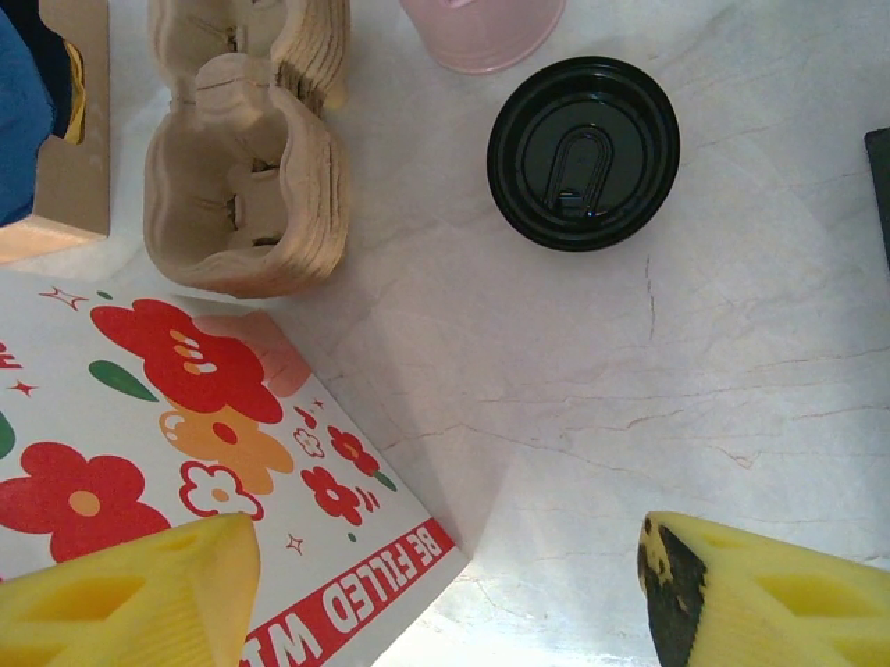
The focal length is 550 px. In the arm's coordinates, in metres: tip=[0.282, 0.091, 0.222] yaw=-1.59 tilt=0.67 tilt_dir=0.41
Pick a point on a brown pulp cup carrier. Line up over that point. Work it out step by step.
Brown pulp cup carrier: at (245, 166)
Going straight down, the gripper lands at: (572, 454)
Offset right in the picture ≈ -0.177 m
Offset up in the picture ≈ 0.170 m
Picture right, in the arm's axes = (cos(yaw), sin(yaw)) = (cos(-1.59), sin(-1.59)) = (-0.019, -1.000)
Picture up, in the arm's axes = (-sin(yaw), cos(yaw)) = (1.000, -0.019)
Move = offset right × picture right + offset up × picture up = -0.177 × (-0.019, -1.000) + 0.170 × (1.000, -0.019) = (0.173, 0.174) m
New position = tip + move = (0.282, 0.091) + (0.173, 0.174) = (0.455, 0.265) m
Length of the move = √(0.173² + 0.174²) = 0.245 m
Lined up to begin with (within 0.02 m)? 0.245 ≥ 0.02, so no
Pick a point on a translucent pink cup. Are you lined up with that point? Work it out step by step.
Translucent pink cup: at (474, 35)
Going straight down, the gripper lands at: (572, 454)
Offset right in the picture ≈ -0.036 m
Offset up in the picture ≈ 0.224 m
Picture right, in the arm's axes = (cos(yaw), sin(yaw)) = (cos(-1.59), sin(-1.59)) = (-0.019, -1.000)
Picture up, in the arm's axes = (-sin(yaw), cos(yaw)) = (1.000, -0.019)
Move = offset right × picture right + offset up × picture up = -0.036 × (-0.019, -1.000) + 0.224 × (1.000, -0.019) = (0.225, 0.032) m
New position = tip + move = (0.282, 0.091) + (0.225, 0.032) = (0.507, 0.123) m
Length of the move = √(0.225² + 0.032²) = 0.227 m
Lined up (within 0.02 m)? 0.227 ≥ 0.02, so no
